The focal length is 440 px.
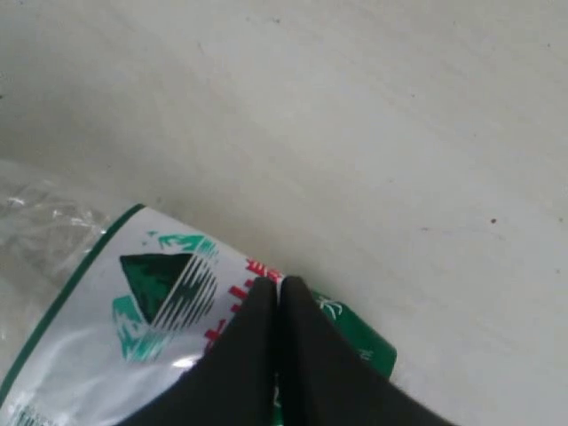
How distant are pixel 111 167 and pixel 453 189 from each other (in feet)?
0.378

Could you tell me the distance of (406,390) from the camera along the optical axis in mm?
148

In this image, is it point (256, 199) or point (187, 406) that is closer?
point (187, 406)

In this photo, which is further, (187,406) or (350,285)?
(350,285)

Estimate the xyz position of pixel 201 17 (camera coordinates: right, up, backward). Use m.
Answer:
(-0.027, 0.059, -0.146)

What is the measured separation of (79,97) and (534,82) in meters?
0.149

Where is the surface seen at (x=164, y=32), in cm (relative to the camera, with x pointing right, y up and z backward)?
(-3.9, 5.4, -14.8)

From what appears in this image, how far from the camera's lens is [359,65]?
0.468 feet

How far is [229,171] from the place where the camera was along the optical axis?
14.9 centimetres

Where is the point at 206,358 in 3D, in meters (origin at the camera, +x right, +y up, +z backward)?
(-0.014, -0.029, -0.078)

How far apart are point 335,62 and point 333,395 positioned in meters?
0.107

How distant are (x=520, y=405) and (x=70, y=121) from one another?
0.584 feet

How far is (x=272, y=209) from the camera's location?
0.148m

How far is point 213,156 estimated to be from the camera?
0.149 meters

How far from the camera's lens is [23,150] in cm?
15.4

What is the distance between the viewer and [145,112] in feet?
0.492

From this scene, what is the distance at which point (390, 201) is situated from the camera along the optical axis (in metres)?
0.144

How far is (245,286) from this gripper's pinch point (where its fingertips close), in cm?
1.2

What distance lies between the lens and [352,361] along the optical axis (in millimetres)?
78

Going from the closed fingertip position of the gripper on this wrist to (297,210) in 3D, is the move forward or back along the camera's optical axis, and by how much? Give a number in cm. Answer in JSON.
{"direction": "forward", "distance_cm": 2.7}

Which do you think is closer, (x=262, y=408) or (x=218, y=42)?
(x=262, y=408)

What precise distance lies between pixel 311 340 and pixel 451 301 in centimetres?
7.7

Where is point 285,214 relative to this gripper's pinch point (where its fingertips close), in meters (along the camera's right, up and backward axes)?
(0.002, 0.025, -0.028)

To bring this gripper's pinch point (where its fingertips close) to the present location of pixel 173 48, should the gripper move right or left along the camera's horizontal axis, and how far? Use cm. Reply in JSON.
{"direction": "left", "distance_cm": 3.6}

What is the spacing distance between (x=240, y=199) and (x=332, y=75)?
51 mm
